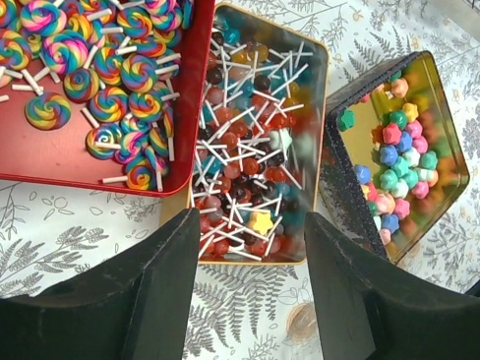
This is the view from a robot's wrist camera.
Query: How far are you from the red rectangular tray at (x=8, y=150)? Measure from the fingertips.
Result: Distance is 186 mm.
